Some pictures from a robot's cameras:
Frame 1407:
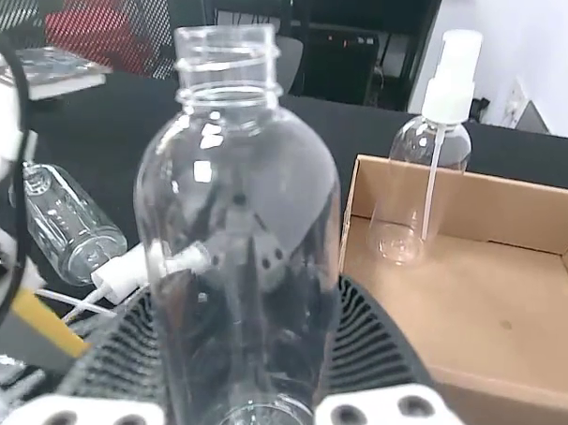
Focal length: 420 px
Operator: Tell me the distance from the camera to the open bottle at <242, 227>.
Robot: Roughly 0.116 meters
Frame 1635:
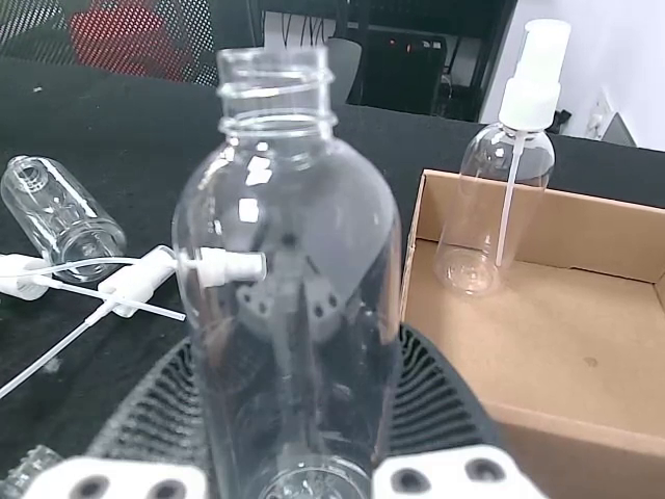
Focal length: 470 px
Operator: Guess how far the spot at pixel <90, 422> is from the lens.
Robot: Roughly 0.217 meters
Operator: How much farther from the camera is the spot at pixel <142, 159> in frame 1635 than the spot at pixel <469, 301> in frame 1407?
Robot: 0.103 meters
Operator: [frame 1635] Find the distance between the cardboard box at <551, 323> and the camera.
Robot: Roughly 0.289 meters
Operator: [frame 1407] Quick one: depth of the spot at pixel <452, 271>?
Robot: Roughly 0.311 meters
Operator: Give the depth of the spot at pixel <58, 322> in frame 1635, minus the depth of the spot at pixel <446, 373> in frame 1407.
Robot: 0.066 meters
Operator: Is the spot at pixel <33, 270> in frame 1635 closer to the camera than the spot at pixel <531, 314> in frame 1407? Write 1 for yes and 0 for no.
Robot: 1
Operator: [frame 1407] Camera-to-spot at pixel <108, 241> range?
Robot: Roughly 0.266 meters
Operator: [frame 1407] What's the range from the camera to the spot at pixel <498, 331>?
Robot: Roughly 0.280 meters
